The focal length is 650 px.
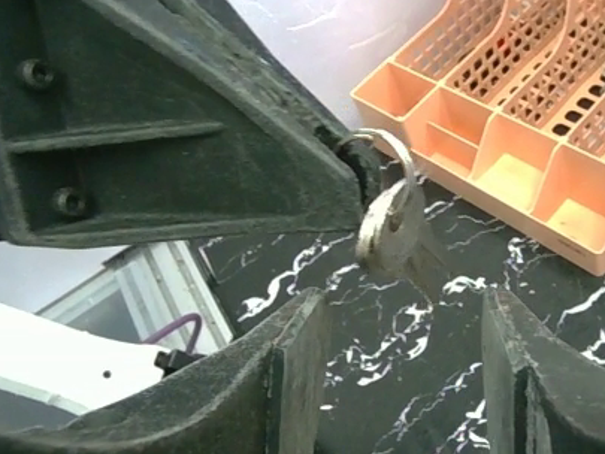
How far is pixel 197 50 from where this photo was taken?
13.9cm

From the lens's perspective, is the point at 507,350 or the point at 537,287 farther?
the point at 537,287

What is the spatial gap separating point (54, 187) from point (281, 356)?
3.18 inches

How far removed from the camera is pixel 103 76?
0.153 metres

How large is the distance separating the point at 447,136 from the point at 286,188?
569 millimetres

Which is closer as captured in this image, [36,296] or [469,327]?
[469,327]

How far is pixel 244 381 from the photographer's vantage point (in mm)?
92

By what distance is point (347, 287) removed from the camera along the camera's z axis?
27.13 inches

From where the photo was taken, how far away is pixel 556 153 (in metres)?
0.576

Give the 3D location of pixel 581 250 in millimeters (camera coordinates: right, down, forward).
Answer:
(260, 22, 570)

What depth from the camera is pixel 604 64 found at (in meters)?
0.716

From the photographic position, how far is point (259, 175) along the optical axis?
0.141m

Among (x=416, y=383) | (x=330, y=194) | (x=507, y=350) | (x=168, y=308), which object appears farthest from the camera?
(x=168, y=308)

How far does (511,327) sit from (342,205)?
0.143 feet

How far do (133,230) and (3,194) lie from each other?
1.10 inches

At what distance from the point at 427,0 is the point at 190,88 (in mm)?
702

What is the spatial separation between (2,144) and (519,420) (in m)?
0.122

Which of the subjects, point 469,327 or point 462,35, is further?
point 462,35

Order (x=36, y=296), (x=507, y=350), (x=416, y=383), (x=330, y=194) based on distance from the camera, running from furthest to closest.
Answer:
(x=36, y=296), (x=416, y=383), (x=330, y=194), (x=507, y=350)

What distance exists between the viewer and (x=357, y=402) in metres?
0.611

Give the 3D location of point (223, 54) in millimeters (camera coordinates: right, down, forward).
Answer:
(-16, -36, 142)

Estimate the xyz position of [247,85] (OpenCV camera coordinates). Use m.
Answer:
(-0.011, -0.029, 0.138)

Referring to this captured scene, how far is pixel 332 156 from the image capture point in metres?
0.134
